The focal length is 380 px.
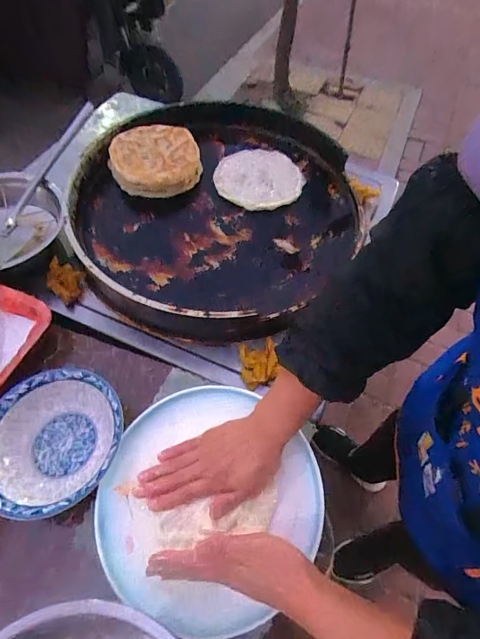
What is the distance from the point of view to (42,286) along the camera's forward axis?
25.02 inches

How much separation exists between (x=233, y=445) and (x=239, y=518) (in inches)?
3.08

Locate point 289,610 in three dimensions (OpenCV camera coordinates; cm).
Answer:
(4.1, 24.4, 31.8)

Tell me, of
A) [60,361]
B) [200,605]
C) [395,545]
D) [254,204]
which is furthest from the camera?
[395,545]

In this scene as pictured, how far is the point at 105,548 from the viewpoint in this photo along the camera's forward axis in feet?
1.341

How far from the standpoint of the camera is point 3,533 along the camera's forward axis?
46.1 centimetres

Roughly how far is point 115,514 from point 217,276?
1.257ft

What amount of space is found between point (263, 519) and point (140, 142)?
70.2 centimetres

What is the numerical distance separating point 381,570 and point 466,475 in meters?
0.816

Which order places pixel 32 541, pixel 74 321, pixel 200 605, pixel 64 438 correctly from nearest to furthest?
pixel 200 605
pixel 32 541
pixel 64 438
pixel 74 321

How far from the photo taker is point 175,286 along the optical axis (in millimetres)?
631

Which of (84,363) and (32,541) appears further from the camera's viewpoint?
(84,363)

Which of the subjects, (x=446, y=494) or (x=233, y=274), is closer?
(x=446, y=494)

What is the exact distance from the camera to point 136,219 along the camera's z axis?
0.711 meters

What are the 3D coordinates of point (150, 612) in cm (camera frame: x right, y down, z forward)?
(-9.0, 29.4, 38.3)

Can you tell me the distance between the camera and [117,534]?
1.369ft

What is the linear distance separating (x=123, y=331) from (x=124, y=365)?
8.2 centimetres

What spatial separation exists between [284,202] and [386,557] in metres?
0.995

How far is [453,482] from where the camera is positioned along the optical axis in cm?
43.4

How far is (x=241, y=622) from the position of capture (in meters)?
0.379

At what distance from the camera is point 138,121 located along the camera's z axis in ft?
2.565

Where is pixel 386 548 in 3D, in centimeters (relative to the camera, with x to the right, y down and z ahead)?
(41.2, 64.5, 106.2)

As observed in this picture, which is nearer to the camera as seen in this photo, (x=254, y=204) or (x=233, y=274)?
(x=233, y=274)
